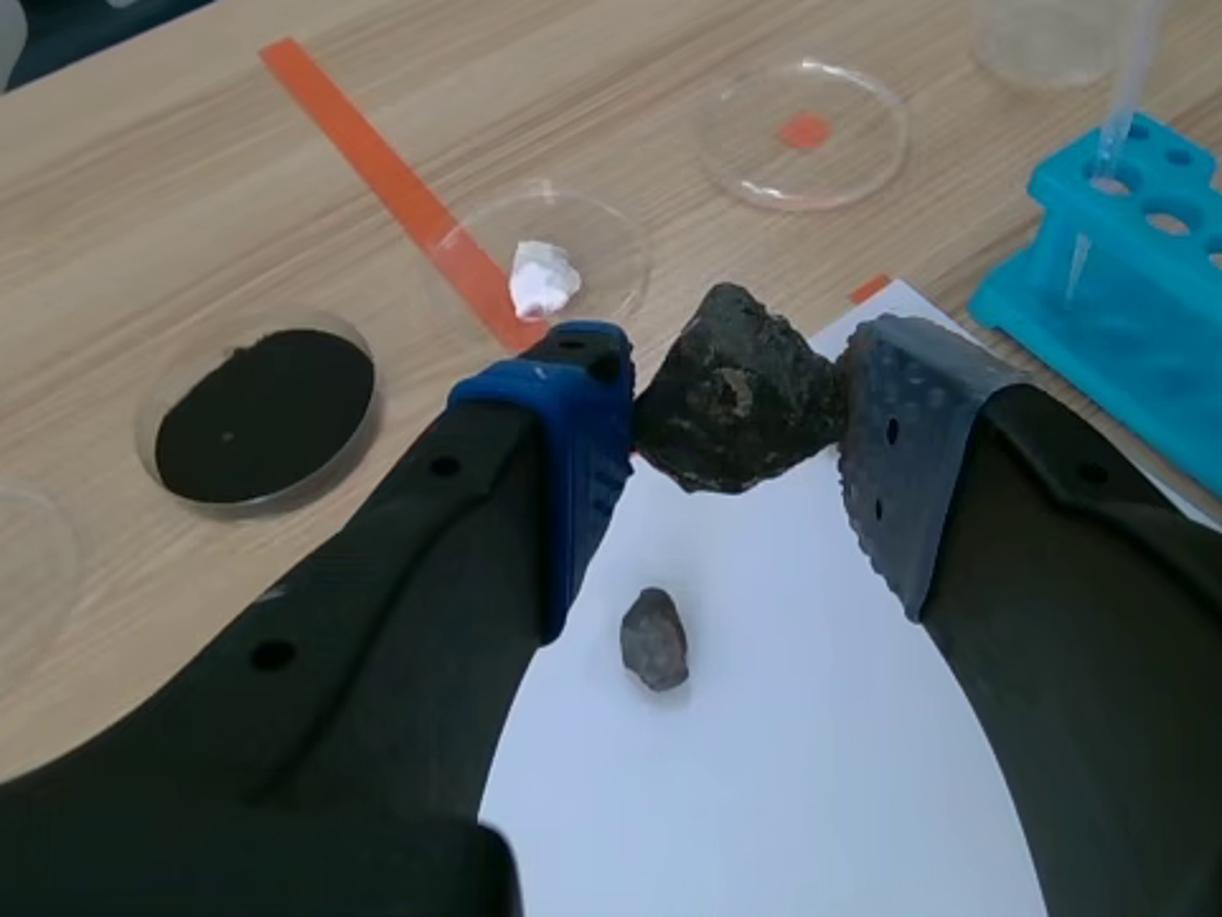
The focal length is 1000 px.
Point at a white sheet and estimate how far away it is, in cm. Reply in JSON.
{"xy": [773, 760], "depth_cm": 28.1}
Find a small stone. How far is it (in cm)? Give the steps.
Position in the image: (654, 636)
Edges: (654, 588), (654, 692)
Size in pixels = 692 - 588 = 104 px
True size ≈ 3.0 cm
Distance = focal length × true size / size in pixels = 1000 × 3.0 / 104 = 28.8 cm
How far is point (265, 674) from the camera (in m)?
0.075
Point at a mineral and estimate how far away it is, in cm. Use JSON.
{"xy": [722, 407], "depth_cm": 13.8}
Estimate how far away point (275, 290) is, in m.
0.408
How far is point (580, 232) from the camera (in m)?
0.413
